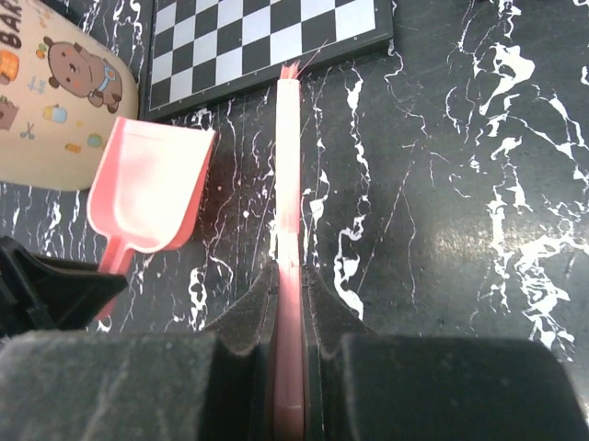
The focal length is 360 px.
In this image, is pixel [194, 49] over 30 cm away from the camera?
yes
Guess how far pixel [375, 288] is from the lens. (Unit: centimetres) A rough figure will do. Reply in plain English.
The z-distance from the camera to pixel [375, 288] is 29 cm.
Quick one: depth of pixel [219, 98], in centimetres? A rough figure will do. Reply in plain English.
The camera sees pixel [219, 98] at a depth of 39 cm.
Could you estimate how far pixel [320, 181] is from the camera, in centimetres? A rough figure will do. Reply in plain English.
Pixel [320, 181] appears at a camera distance of 33 cm.
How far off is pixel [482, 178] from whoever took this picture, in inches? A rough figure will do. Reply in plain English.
Relative to the camera, pixel [482, 178] sits at a depth of 11 in.
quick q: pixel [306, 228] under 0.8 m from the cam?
yes
